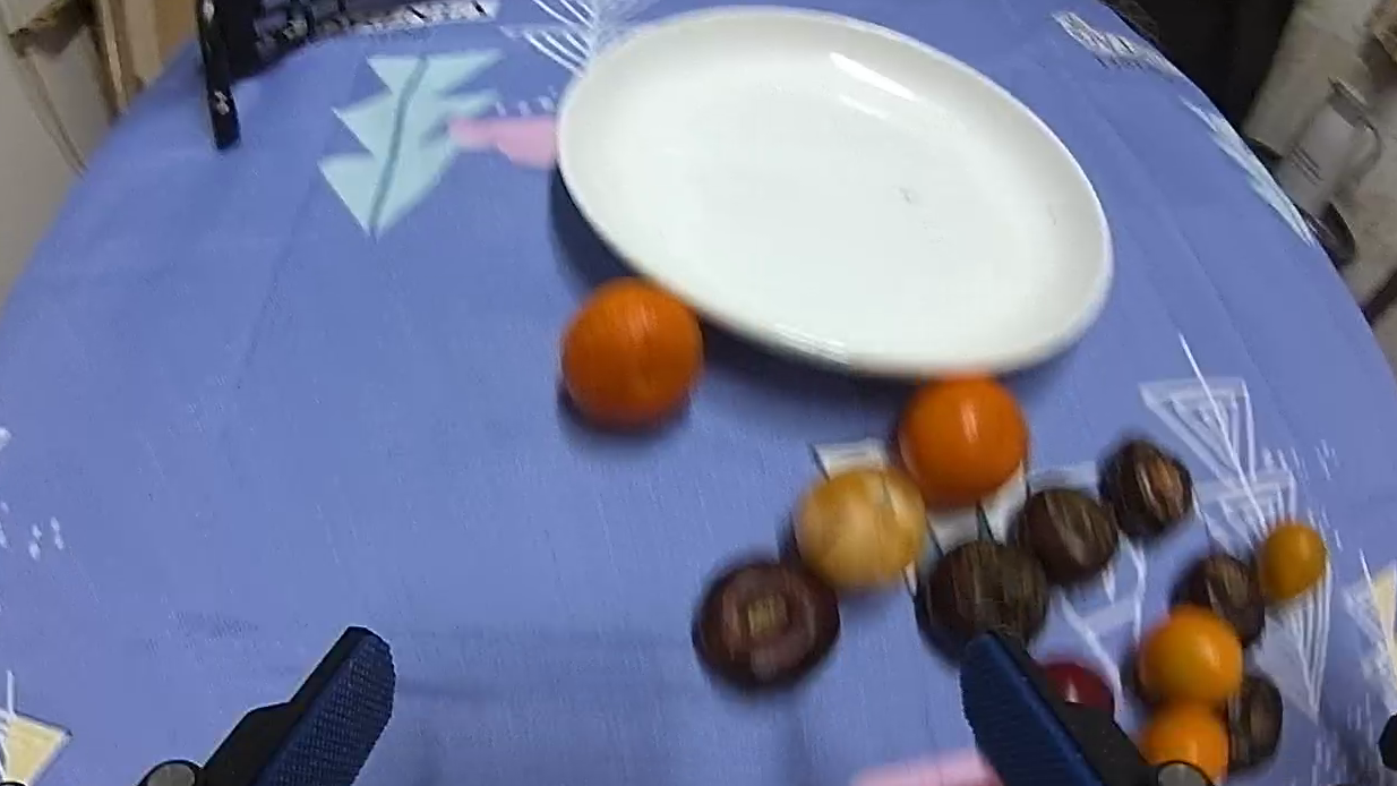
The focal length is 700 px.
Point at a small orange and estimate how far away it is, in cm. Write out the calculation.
Location: (631, 358)
Edge pixels: (597, 423), (663, 291)
Span in the image = sqrt((663 - 597)^2 + (423 - 291)^2) = 148 px
Actual span: about 4.7 cm
Distance from the camera = focal length * actual span / span in the image = 700 * 4.7 / 148 = 22.2 cm
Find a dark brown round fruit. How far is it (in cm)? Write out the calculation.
Location: (770, 618)
Edge pixels: (705, 594), (826, 655)
Span in the image = sqrt((826 - 705)^2 + (655 - 594)^2) = 136 px
Actual span: about 3.9 cm
Distance from the camera = focal length * actual span / span in the image = 700 * 3.9 / 136 = 20.1 cm
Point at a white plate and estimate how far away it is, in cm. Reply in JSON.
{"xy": [820, 179], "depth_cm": 30.5}
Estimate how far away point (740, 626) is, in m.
0.188
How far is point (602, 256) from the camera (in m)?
0.279
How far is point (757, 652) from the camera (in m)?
0.185
